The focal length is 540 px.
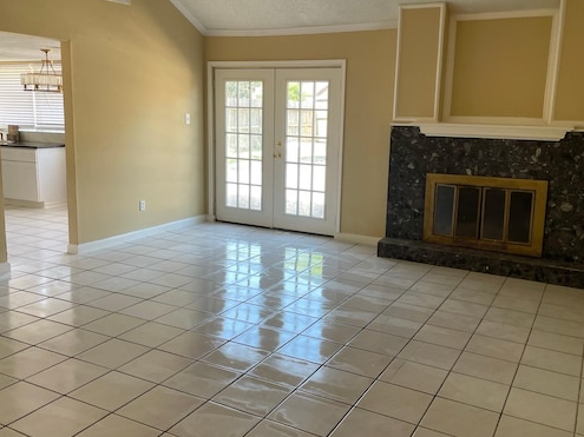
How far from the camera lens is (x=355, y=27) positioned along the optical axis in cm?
587

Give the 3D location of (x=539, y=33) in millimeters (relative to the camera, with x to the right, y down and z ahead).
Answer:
(2323, -1737, 5025)

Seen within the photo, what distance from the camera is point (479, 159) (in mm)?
5187

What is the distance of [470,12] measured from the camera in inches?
206

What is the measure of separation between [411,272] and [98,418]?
3260 millimetres

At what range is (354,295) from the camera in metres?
4.45

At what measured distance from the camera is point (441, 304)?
426cm

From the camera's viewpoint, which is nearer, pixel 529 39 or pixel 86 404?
pixel 86 404

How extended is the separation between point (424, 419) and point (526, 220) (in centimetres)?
302

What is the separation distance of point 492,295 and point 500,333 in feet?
2.76

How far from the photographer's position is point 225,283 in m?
4.67

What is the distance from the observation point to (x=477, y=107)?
5.41m

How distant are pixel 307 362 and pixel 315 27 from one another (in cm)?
417

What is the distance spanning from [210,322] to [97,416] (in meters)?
1.25

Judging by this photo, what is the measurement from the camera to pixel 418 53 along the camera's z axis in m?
5.33

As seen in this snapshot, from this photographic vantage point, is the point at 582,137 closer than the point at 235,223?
Yes

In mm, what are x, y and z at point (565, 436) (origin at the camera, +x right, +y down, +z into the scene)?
(1289, 1028, 2546)

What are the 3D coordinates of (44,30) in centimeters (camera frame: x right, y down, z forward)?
(-221, -168, 480)

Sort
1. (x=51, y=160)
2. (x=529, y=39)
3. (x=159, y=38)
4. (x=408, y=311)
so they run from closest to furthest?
(x=408, y=311)
(x=529, y=39)
(x=159, y=38)
(x=51, y=160)

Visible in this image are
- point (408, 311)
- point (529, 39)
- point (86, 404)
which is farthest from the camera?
point (529, 39)

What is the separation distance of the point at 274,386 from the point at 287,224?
393 centimetres

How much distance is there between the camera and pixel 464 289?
464cm

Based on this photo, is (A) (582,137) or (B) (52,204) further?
(B) (52,204)
